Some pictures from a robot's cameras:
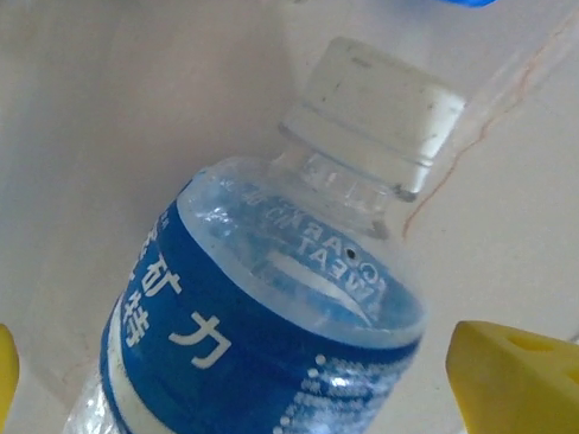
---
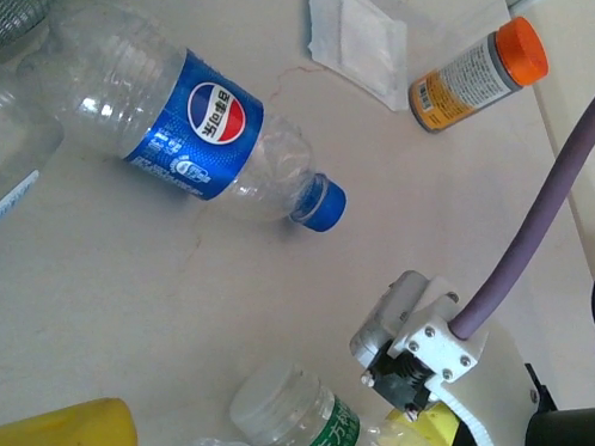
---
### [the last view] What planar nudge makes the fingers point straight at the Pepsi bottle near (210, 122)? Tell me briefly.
Just 0.066 m left and 0.033 m up.

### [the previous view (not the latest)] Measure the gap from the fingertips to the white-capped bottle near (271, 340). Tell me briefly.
About 0.018 m from the white-capped bottle near (271, 340).

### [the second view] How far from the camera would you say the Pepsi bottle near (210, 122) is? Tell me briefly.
Maybe 0.199 m.

